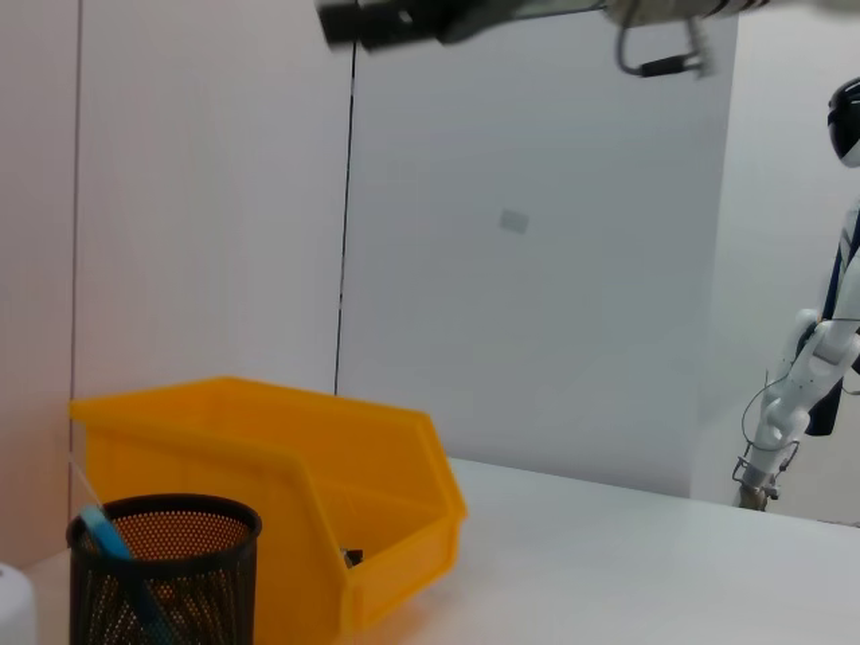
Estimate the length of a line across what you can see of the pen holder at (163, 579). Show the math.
Actual span ≈ 7.7 cm
Opposite edges: (70, 569), (257, 569)
Apparent span = 257 - 70 = 187 px
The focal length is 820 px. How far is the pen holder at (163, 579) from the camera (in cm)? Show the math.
Distance from the camera = focal length × actual span / apparent span = 820 × 7.7 / 187 = 33.8 cm
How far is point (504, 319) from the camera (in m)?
0.881
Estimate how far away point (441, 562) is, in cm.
51.6
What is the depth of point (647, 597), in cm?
57.8
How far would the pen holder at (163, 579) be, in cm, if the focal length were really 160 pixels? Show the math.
Distance from the camera = focal length × actual span / apparent span = 160 × 7.7 / 187 = 6.6 cm
